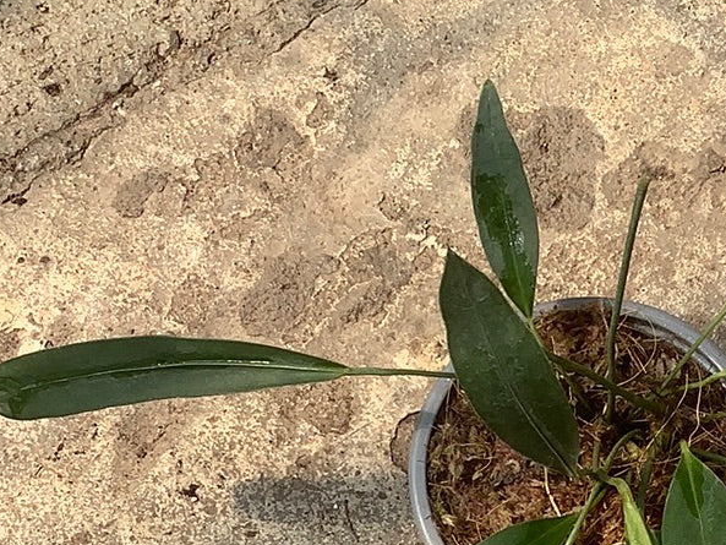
Q1. Distance of the leaf stem at <618, 296> from the lens?
A1. 25 inches

Q2. How far from the camera would you say the spot at <387, 306> is?
A2. 32 inches

Q3. Check whether the distance from the camera to the spot at <441, 41> is below 10 inches. (Y/N)
A3. N

Q4. Tell me how far into the scene the spot at <576, 23> sits, measured from the camera.
A4. 33 inches

Q5. Let me check the distance from the leaf stem at <618, 296> to the spot at <441, 41>.
A5. 10 inches

Q6. Checking: how far is the spot at <533, 420> from my camera right now?
A6. 24 inches

